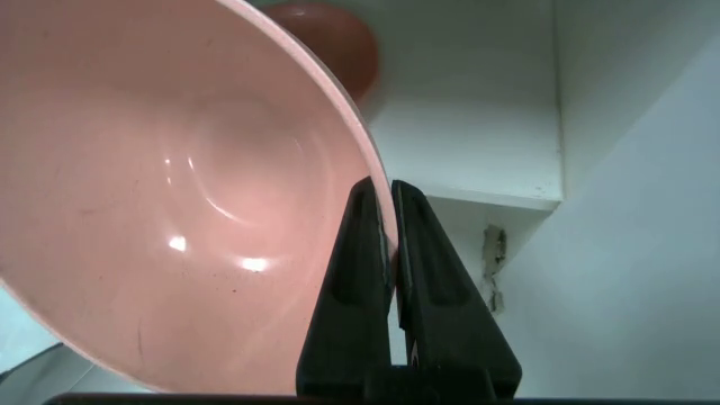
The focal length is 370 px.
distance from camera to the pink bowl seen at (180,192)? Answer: around 6.4 inches
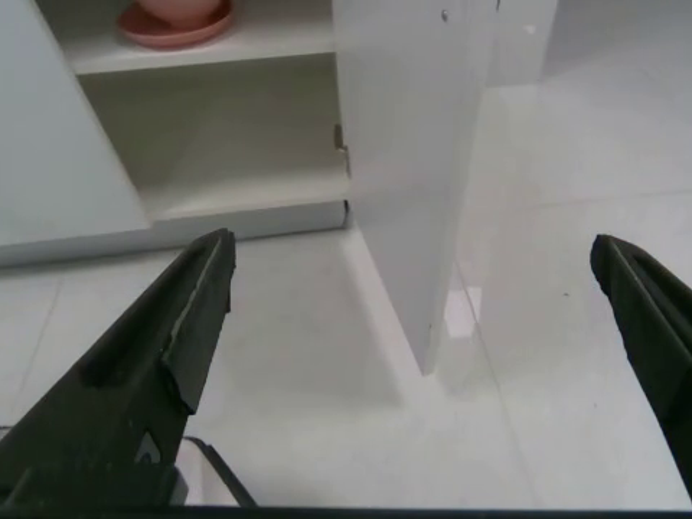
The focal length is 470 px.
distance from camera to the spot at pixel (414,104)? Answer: around 18.3 inches
